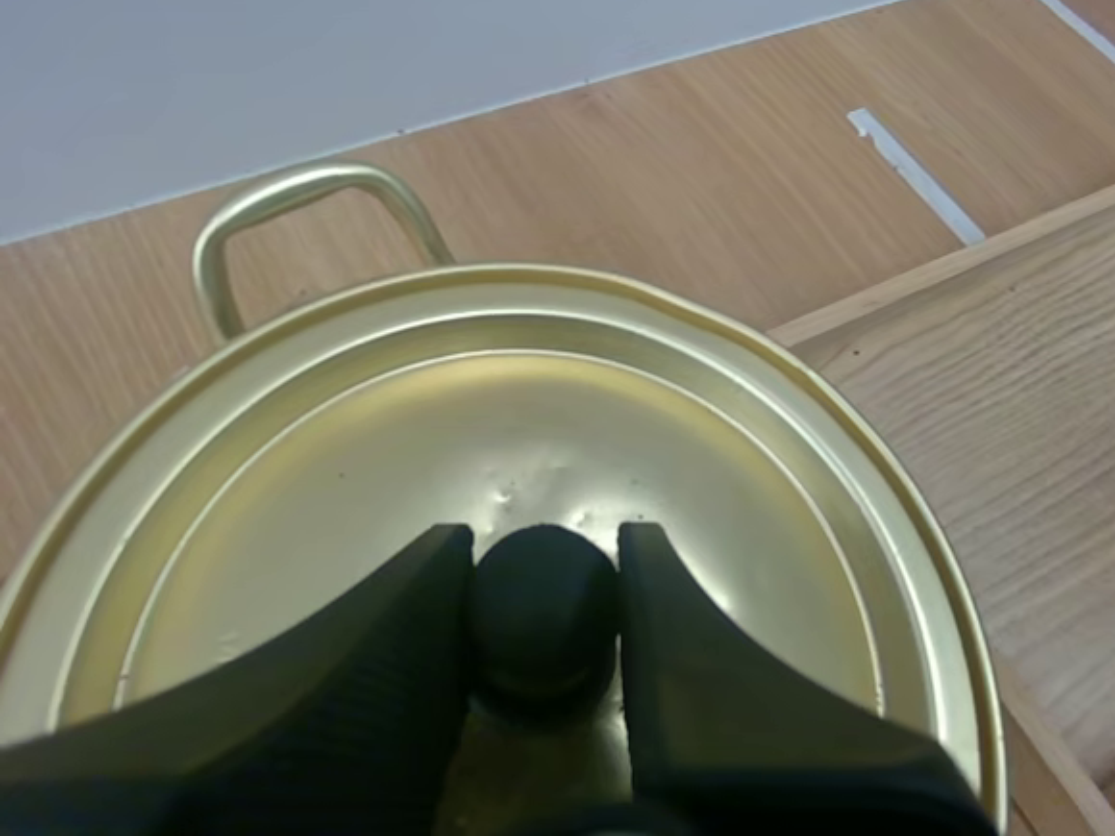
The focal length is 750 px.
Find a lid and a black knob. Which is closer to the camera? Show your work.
Lid: pixel (346, 471), depth ≈ 13.8 cm
Black knob: pixel (546, 602), depth ≈ 10.7 cm
Depths: 10.7 < 13.8
Answer: black knob
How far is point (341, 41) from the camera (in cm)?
24.5
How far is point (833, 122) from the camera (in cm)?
31.1
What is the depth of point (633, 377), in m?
0.156
